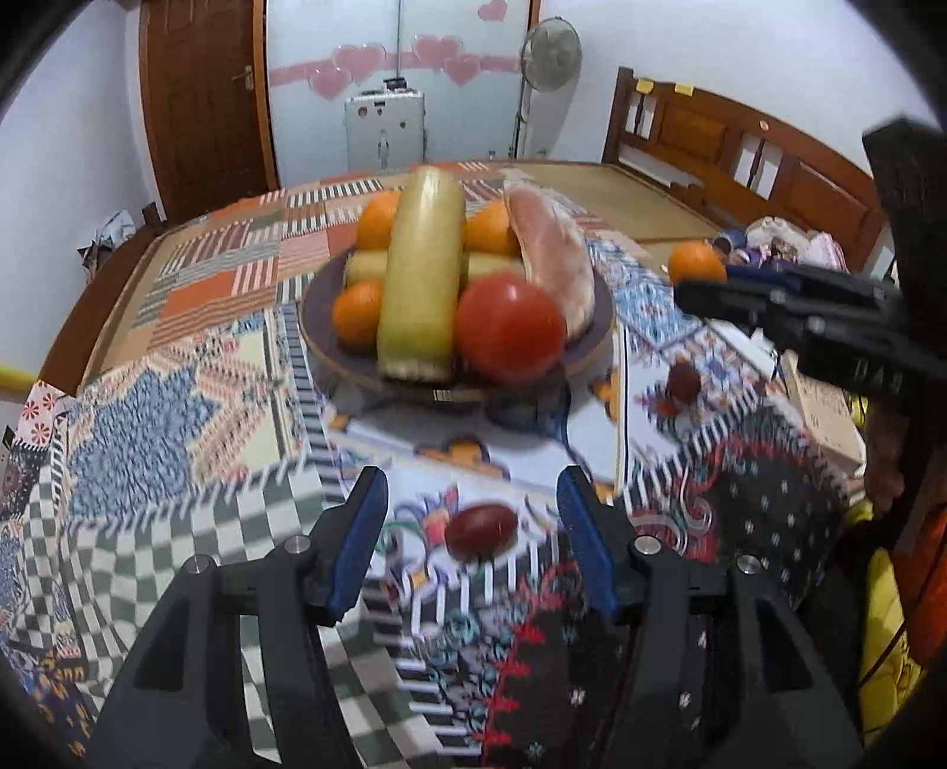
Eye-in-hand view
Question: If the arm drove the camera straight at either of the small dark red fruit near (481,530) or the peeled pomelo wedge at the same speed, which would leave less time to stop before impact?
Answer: the small dark red fruit

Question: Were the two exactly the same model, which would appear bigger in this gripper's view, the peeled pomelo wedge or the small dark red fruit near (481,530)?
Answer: the small dark red fruit

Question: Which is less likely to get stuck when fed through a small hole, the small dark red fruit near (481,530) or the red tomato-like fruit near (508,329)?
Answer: the small dark red fruit

